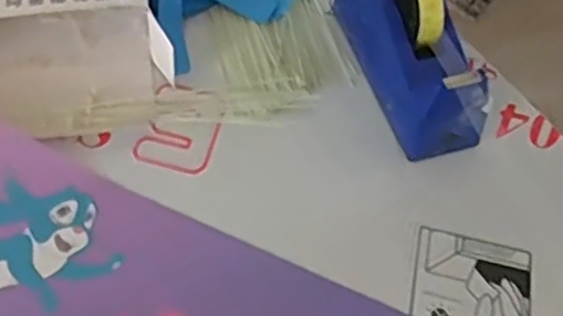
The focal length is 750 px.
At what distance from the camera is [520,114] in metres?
0.70

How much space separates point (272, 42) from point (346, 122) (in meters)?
0.12

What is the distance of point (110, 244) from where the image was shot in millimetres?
616

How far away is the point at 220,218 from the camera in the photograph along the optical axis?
0.64 meters

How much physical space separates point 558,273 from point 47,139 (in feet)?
1.46

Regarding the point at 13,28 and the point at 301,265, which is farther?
the point at 13,28

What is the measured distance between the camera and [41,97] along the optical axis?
679 mm

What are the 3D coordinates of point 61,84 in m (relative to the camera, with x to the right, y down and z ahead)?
(-0.203, -0.068, 0.686)

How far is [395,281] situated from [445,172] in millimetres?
111

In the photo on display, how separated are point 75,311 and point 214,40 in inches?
11.50

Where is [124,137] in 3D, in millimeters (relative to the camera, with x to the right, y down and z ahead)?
(-141, -19, 673)

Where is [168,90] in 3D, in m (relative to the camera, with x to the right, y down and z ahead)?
(-0.107, -0.065, 0.708)

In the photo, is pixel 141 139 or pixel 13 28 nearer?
pixel 141 139

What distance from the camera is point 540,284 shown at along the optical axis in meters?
0.61

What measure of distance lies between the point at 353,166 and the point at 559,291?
189 mm

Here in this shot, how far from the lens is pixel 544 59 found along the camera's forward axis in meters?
1.36

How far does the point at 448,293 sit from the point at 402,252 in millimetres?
47

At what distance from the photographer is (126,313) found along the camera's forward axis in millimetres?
584

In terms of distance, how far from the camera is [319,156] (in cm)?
65.5

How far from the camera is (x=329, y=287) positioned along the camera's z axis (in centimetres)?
60.4

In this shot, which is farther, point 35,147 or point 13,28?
point 13,28
